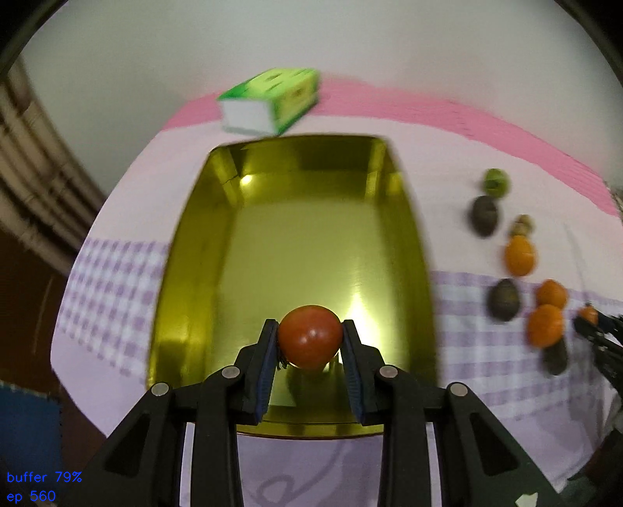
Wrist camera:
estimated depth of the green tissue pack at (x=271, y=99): 240 mm
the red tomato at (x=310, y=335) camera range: 101 mm
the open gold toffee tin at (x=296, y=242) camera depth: 204 mm
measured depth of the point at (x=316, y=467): 122 mm
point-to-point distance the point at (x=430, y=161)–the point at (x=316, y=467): 333 mm
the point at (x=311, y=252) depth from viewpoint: 200 mm
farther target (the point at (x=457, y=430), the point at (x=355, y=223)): The point at (x=355, y=223)
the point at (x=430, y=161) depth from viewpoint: 253 mm
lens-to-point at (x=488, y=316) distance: 161 mm
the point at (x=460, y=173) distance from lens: 243 mm
